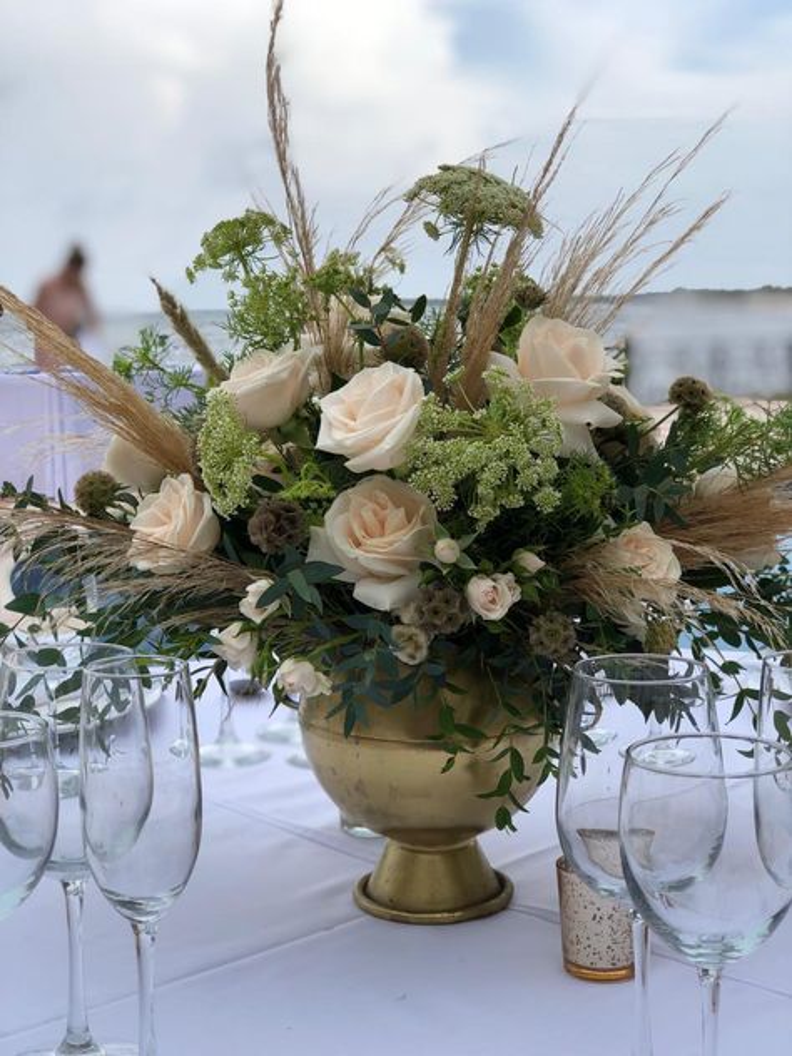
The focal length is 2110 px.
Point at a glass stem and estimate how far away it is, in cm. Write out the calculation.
Location: (76, 973)
Edges: (74, 881), (77, 1050)
Apparent size = √((77 - 74)² + (1050 - 881)²) = 169 px
Real size ≈ 9.8 cm
Distance from the camera = focal length × real size / apparent size = 2110 × 9.8 / 169 = 122.4 cm
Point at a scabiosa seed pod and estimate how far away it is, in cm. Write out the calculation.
Location: (436, 610)
Edges: (400, 612), (468, 609)
Apparent size = √((468 - 400)² + (612 - 609)²) = 68 px
Real size ≈ 4.2 cm
Distance from the camera = focal length × real size / apparent size = 2110 × 4.2 / 68 = 130.3 cm
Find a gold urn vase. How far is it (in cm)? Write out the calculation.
Location: (420, 802)
Edges: (383, 709), (463, 919)
Apparent size = √((463 - 383)² + (919 - 709)²) = 225 px
Real size ≈ 14.9 cm
Distance from the camera = focal length × real size / apparent size = 2110 × 14.9 / 225 = 139.7 cm
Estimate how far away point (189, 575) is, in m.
1.373
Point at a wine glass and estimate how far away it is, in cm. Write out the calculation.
Location: (141, 796)
Edges: (137, 655), (147, 1053)
Apparent size = √((147 - 137)² + (1053 - 655)²) = 398 px
Real size ≈ 21.5 cm
Distance from the camera = focal length × real size / apparent size = 2110 × 21.5 / 398 = 114.0 cm
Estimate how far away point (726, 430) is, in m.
1.440
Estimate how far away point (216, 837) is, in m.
1.585
